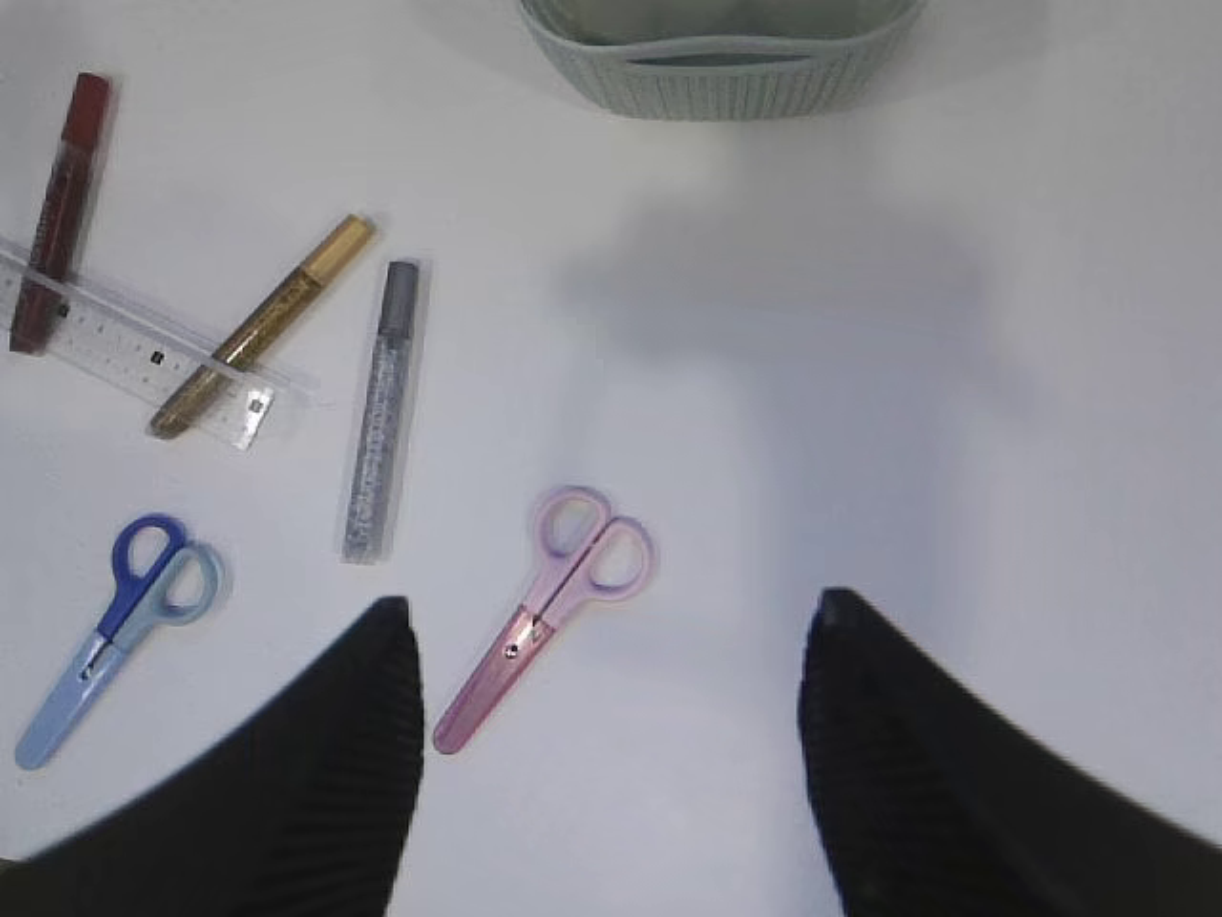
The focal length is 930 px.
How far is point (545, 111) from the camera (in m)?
0.412
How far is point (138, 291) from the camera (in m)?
0.428
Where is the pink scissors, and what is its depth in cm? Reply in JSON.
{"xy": [543, 640], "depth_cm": 38.7}
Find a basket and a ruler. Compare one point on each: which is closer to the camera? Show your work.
Basket: at (716, 48), depth ≈ 31.7 cm
Ruler: at (132, 346), depth ≈ 41.0 cm
Comparison: 31.7 < 41.0
Closer to the camera: basket
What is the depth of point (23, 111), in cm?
44.3
